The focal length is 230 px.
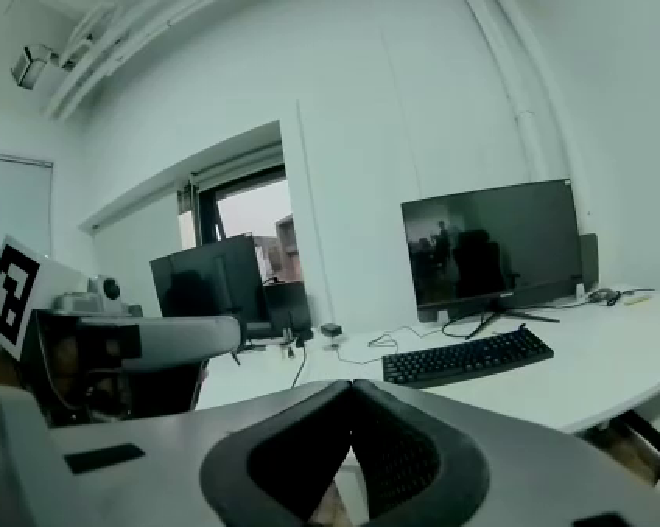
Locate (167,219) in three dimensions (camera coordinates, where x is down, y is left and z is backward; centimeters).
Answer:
(-30.1, 113.1, -147.6)

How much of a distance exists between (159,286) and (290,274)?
0.701 m

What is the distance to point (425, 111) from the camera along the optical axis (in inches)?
35.14

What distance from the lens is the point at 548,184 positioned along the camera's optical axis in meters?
0.578

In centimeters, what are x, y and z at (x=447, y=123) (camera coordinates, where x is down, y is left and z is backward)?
(-62.2, -50.5, -87.3)

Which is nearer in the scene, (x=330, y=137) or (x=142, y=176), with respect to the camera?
(x=330, y=137)

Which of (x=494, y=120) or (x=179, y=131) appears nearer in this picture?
(x=494, y=120)

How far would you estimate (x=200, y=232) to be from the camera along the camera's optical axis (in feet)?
4.814

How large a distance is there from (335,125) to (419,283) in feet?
2.616

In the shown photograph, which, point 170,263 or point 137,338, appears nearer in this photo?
point 137,338

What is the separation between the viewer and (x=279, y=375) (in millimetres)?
707

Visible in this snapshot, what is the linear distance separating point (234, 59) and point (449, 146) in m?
1.332

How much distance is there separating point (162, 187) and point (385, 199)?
1.531 metres

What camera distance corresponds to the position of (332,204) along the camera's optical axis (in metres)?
1.022

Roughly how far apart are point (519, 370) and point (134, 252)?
7.640ft

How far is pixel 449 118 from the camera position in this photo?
2.853ft

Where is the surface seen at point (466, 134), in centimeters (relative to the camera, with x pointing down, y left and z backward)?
(-57.1, -58.3, -85.6)

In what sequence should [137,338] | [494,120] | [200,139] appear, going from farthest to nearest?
[200,139], [494,120], [137,338]

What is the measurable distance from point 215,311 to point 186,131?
43.73 inches

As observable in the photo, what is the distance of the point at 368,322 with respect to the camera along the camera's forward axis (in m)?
1.011

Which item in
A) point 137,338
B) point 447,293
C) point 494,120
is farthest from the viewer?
point 494,120

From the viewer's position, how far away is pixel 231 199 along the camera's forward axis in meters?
1.522

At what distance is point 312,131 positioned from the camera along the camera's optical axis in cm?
102.5
